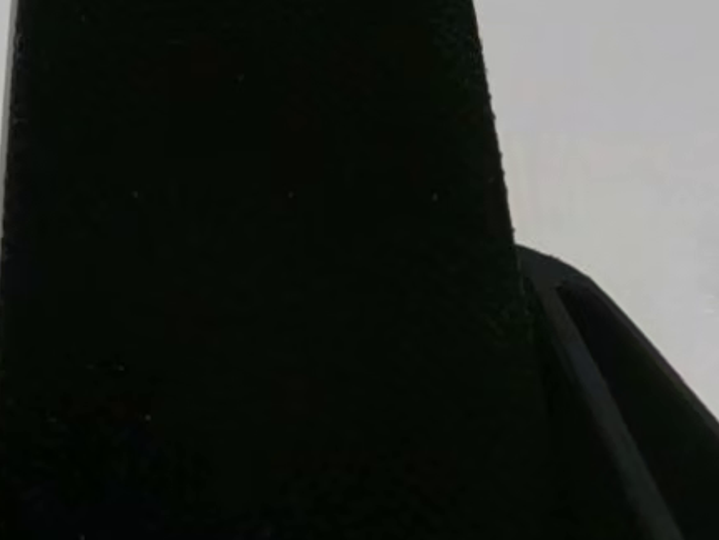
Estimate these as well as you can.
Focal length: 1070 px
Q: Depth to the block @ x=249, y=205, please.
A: Around 10.1 cm.
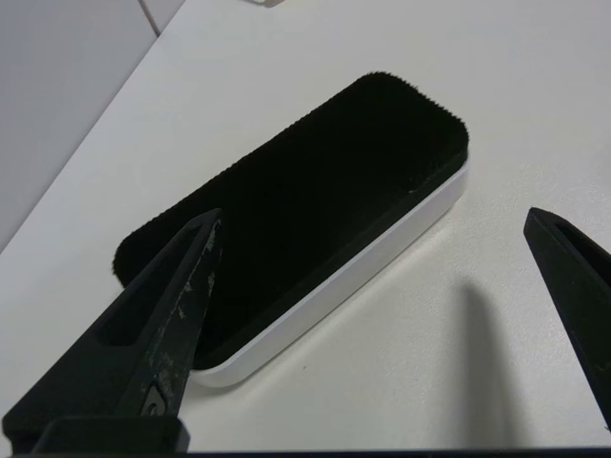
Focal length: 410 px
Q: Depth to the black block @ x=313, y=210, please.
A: Around 13.4 cm.
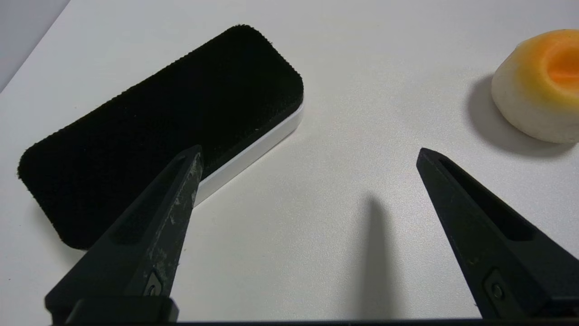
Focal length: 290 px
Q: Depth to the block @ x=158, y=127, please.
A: Around 13.2 cm.
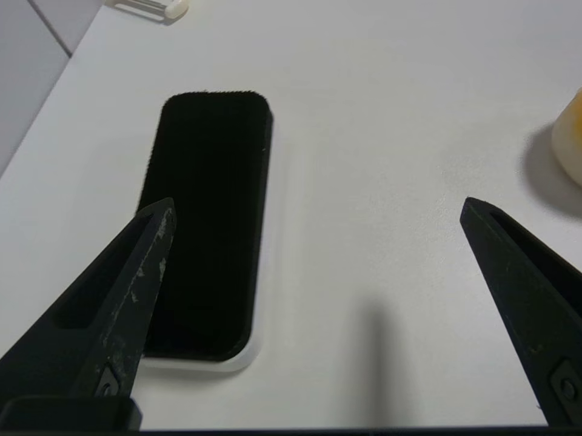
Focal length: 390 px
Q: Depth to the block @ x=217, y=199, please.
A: Around 16.4 cm.
